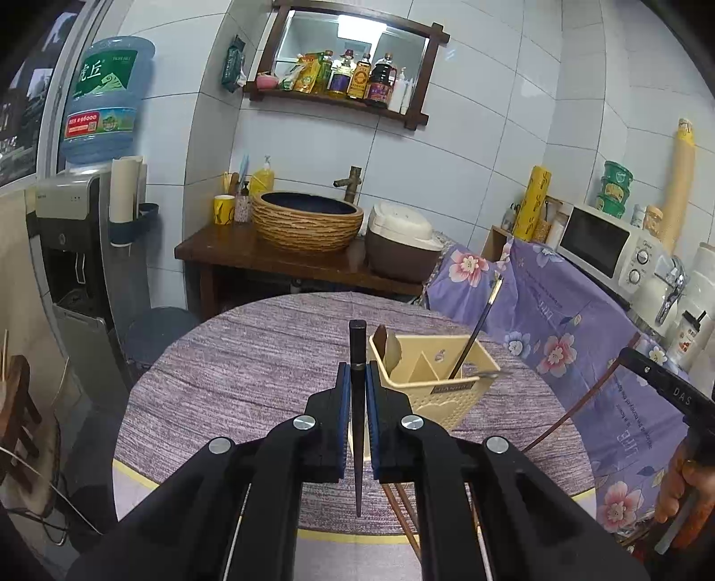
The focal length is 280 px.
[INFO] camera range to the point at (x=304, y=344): 47.6 cm
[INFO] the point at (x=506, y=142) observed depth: 104.6 cm
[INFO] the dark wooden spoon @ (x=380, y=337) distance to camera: 26.7 cm
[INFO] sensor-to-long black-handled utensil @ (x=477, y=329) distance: 31.6 cm
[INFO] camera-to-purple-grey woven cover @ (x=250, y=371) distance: 38.8 cm
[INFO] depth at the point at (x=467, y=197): 118.6 cm
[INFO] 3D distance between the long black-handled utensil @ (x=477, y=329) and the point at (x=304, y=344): 29.2 cm
